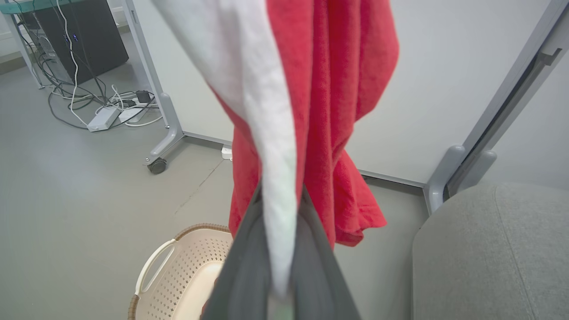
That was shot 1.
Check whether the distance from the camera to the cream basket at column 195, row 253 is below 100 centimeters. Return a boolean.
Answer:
true
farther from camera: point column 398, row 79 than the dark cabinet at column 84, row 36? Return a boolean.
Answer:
false
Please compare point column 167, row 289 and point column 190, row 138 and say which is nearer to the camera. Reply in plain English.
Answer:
Point column 167, row 289 is in front.
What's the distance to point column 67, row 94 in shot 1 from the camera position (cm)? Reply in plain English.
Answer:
The depth is 129.6 centimeters.
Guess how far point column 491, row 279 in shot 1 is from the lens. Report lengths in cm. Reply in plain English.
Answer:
Somewhere near 25.2 centimeters.
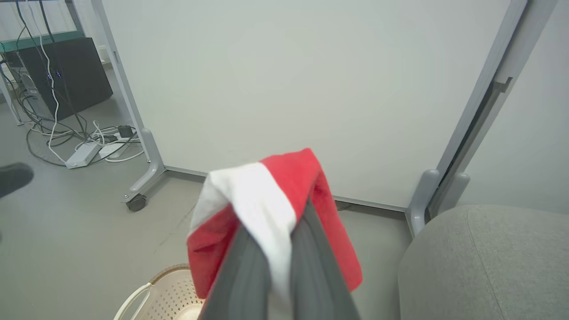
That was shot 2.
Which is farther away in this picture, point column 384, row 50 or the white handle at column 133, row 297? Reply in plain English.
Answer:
I think point column 384, row 50.
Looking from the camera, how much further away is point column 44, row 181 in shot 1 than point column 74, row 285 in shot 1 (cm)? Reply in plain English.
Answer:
Around 25.6 centimeters, I think.
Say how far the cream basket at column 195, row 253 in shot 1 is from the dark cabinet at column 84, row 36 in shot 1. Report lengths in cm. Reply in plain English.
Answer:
Close to 171.0 centimeters.
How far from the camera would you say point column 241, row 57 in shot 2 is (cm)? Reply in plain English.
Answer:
55.2 centimeters.
